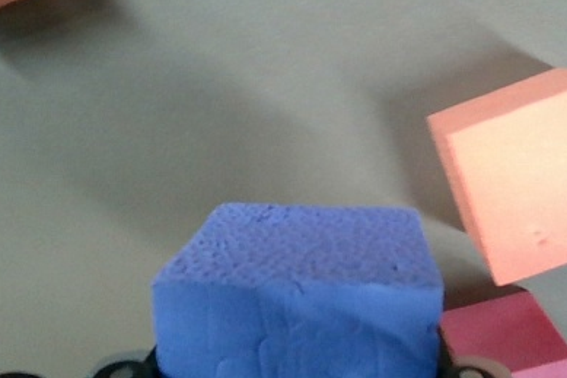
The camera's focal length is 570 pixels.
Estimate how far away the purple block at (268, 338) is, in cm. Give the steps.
Physical size ~ 5.6 cm
Endpoints: (158, 338), (438, 338)
Size in pixels = 438 - 158 = 280 px
Depth = focal length * physical size / size in pixels = 570 * 5.6 / 280 = 11.4 cm
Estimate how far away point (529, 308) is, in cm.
24.8
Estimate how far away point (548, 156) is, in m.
0.20
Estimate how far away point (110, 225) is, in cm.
26.2
